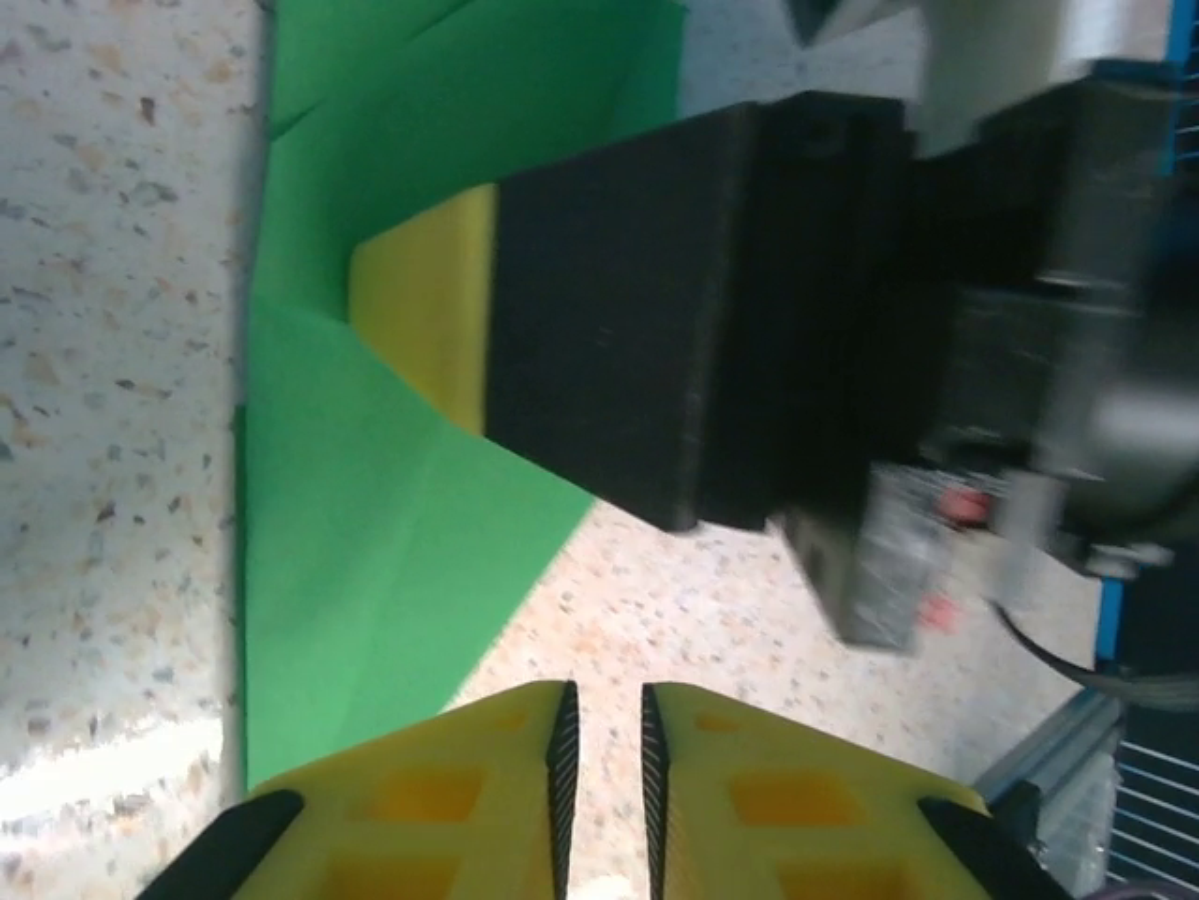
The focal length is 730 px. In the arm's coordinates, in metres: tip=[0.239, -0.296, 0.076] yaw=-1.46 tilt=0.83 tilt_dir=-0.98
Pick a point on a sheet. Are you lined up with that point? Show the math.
Sheet: at (375, 565)
Where the gripper would land if lowered vertically: (378, 598)
Error right in the image ≈ 0.000 m
Error up in the image ≈ 0.007 m
Image right, in the arm's axes = (cos(yaw), sin(yaw)) = (cos(-1.46), sin(-1.46)) = (0.111, -0.994)
Image up, in the arm's axes = (-sin(yaw), cos(yaw)) = (0.994, 0.111)
Move = error right × image right + error up × image up = 0.000 × (0.111, -0.994) + 0.007 × (0.994, 0.111) = (0.007, 0.001) m
Goal = tip + move = (0.239, -0.296) + (0.007, 0.001) = (0.246, -0.295) m
Distance to move = √(0.007² + 0.001²) = 0.007 m
Lined up (within 0.02 m)? 0.007 < 0.02, so yes
